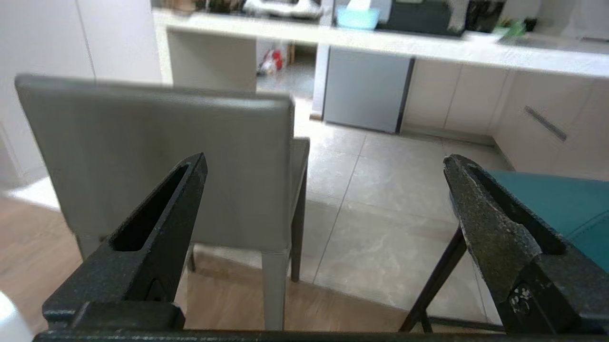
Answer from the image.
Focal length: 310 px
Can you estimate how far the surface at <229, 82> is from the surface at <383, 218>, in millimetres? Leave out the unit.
914

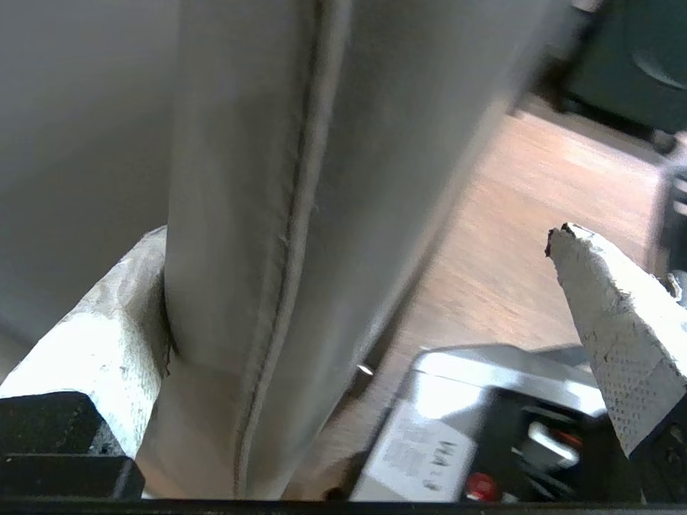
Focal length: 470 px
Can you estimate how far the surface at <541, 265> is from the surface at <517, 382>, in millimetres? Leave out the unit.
548

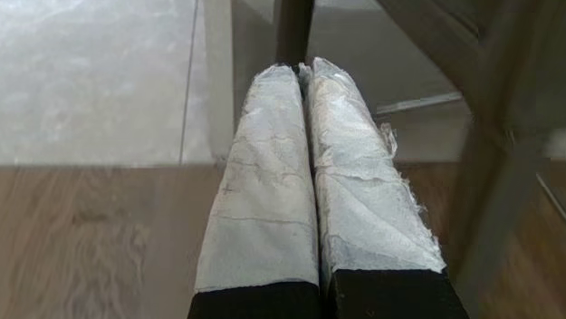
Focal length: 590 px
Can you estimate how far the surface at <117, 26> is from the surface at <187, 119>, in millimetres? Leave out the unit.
386

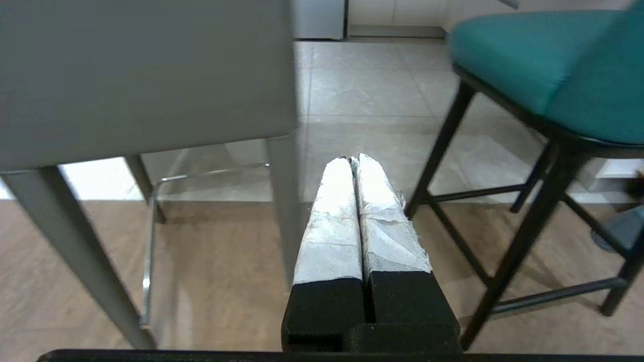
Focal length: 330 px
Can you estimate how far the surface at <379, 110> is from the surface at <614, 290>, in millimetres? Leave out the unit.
1086

